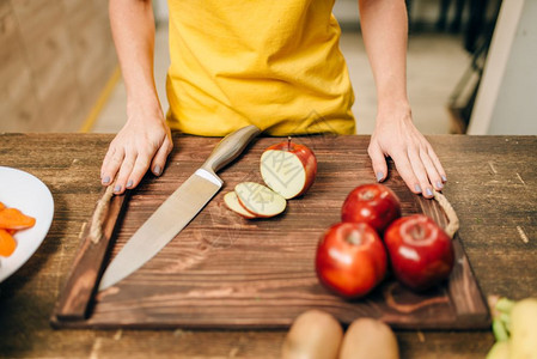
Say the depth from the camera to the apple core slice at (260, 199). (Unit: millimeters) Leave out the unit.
745
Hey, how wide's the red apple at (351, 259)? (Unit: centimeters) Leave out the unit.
7.6
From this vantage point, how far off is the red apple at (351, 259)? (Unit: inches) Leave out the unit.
24.4
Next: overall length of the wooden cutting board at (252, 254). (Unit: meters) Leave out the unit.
0.421
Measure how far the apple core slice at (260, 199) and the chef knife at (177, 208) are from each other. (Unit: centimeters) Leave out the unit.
9.9
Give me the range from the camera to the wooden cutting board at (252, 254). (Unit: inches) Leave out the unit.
27.5
